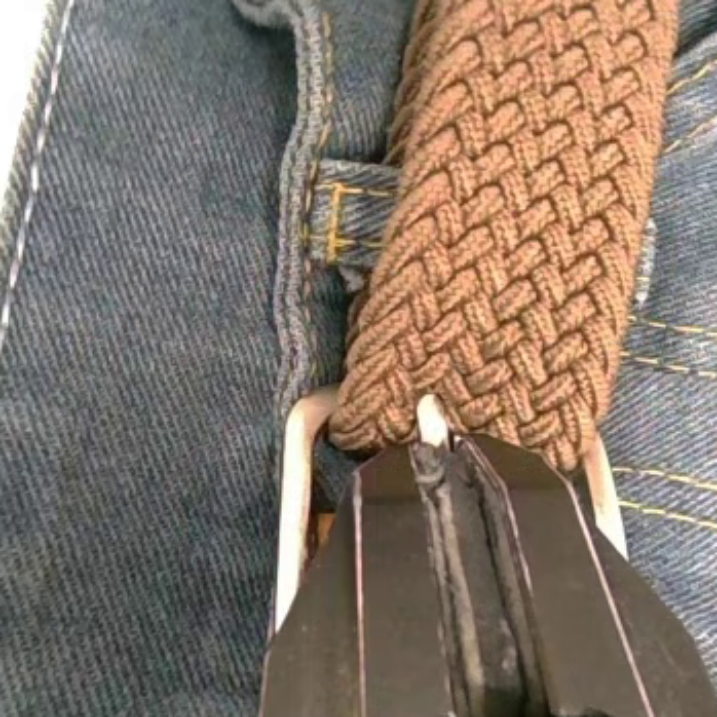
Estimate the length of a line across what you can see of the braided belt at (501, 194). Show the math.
Actual span ~ 3.0 cm
Opposite edges: (399, 174), (645, 223)
Apparent span = sqrt((645 - 399)**2 + (223 - 174)**2) = 251 px
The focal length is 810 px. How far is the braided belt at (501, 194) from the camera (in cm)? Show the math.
Depth = focal length * actual span / apparent span = 810 * 3.0 / 251 = 9.7 cm
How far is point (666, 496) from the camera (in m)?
0.111
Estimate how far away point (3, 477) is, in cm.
9.6
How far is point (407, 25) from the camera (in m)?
0.113
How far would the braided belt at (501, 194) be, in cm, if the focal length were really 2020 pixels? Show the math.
Depth = focal length * actual span / apparent span = 2020 * 3.0 / 251 = 24.1 cm
